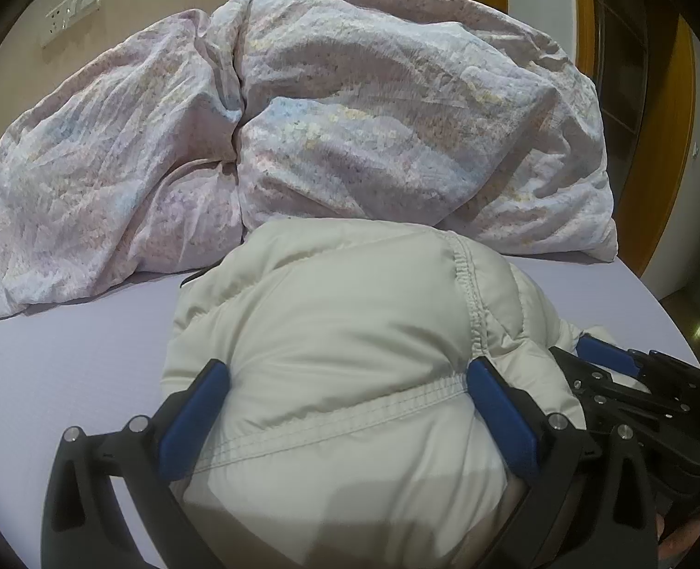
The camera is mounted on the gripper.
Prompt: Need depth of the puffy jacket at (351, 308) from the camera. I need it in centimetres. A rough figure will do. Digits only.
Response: 11

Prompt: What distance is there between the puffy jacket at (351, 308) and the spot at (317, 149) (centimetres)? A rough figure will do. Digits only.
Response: 19

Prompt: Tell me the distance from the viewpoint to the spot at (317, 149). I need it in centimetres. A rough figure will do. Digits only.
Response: 24

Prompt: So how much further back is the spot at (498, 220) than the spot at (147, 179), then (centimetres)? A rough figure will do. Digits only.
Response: 7

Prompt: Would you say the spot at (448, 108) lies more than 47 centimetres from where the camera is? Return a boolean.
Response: False

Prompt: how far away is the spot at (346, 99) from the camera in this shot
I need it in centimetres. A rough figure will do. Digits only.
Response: 24

